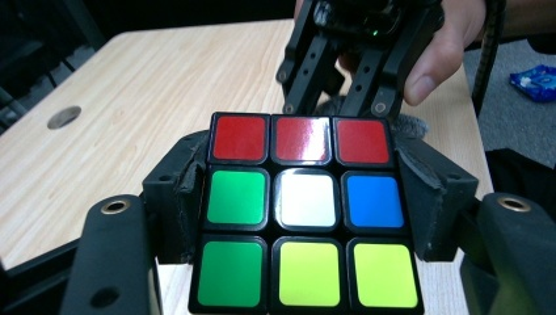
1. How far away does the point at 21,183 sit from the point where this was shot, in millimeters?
From where the picture was taken, the point at 21,183 is about 330 millimeters away.
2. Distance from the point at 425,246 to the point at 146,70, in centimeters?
As the crow flies, the point at 146,70 to the point at 425,246 is 48.2 centimeters.
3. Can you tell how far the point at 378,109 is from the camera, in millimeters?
Seen from the camera, the point at 378,109 lies at a depth of 142 millimeters.
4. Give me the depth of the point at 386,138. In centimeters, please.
The distance from the camera to the point at 386,138 is 9.3 centimeters.
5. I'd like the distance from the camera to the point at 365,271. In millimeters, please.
The range from the camera to the point at 365,271 is 73 millimeters.
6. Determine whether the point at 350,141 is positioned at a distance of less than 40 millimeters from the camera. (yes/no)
no
